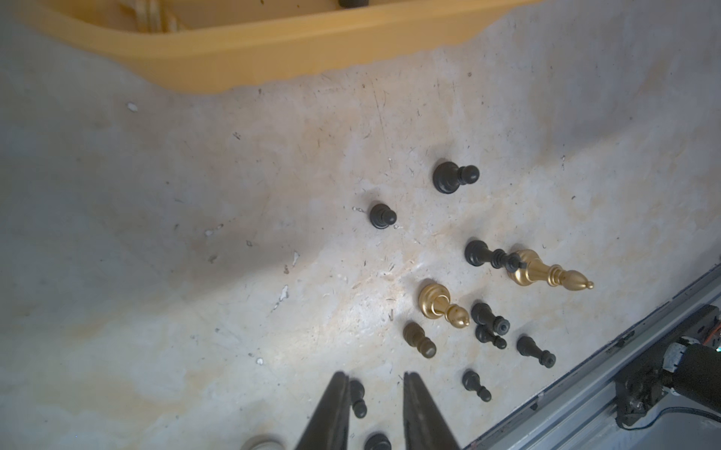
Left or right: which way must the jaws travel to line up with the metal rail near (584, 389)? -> right
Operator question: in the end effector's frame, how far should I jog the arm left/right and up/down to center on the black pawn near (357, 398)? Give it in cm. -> left: 1 and down: 8
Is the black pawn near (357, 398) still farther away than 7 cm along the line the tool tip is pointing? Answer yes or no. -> no
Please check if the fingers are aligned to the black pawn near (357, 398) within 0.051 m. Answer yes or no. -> no
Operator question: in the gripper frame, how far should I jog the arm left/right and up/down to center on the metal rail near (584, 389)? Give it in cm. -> right: 23 and down: 17
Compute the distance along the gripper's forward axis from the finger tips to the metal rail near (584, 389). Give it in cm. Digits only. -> 11
